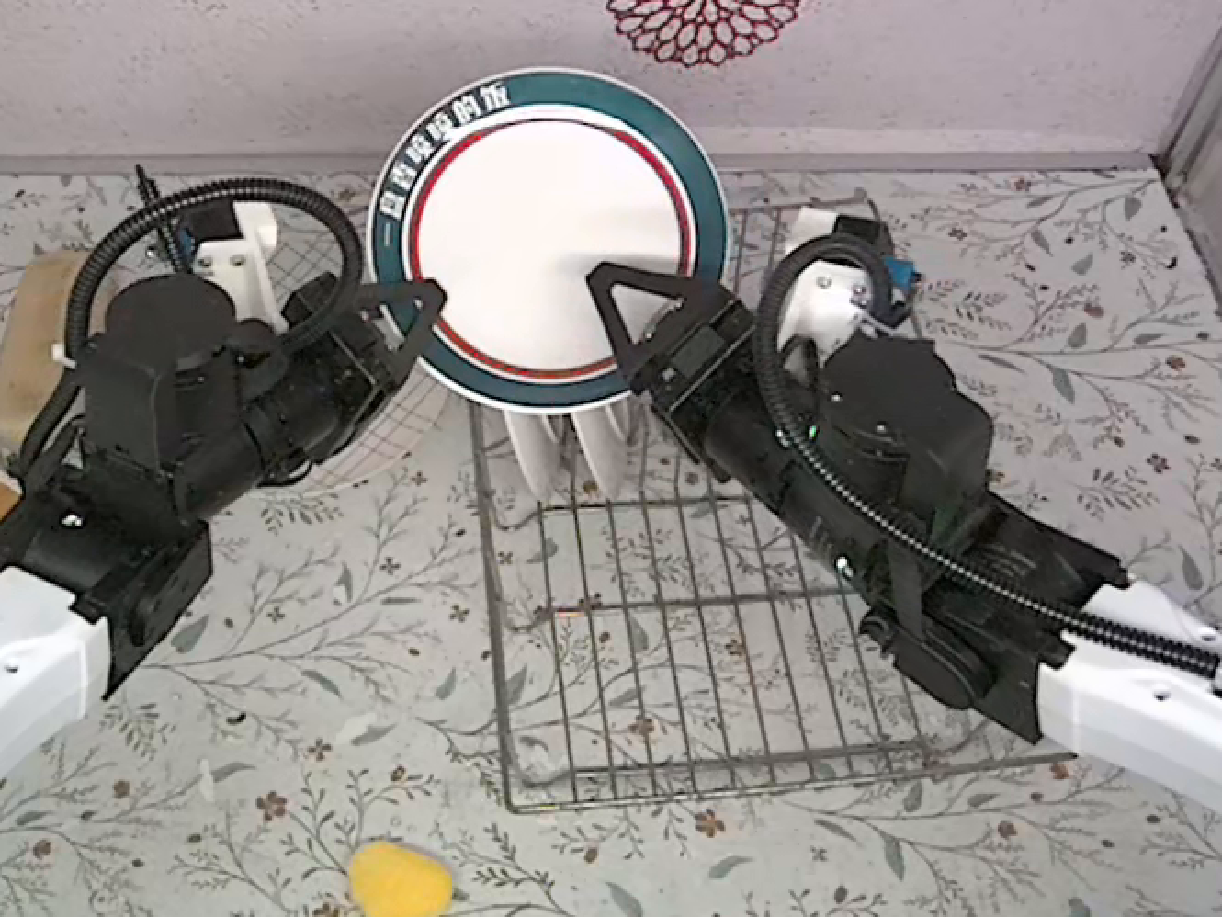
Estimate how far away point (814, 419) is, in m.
0.579
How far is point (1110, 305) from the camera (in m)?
1.148
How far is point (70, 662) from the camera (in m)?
0.547
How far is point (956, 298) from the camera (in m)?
1.147
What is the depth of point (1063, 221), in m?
1.206
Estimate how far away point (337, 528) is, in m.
1.008
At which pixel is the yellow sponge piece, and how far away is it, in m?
(399, 888), 0.828 m
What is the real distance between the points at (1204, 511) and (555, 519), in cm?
48.1
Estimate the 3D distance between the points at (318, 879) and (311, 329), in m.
0.385
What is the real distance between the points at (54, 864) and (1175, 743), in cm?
65.5
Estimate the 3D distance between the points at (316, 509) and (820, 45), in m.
0.595
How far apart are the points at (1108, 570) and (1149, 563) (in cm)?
49.0
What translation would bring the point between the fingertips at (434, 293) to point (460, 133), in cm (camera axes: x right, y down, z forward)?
1.4, -9.1, 1.3
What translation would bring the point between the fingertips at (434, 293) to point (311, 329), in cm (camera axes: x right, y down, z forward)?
-5.9, 1.9, -8.7
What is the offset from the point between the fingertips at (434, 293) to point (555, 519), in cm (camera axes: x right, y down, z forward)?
8.2, 16.5, 23.4
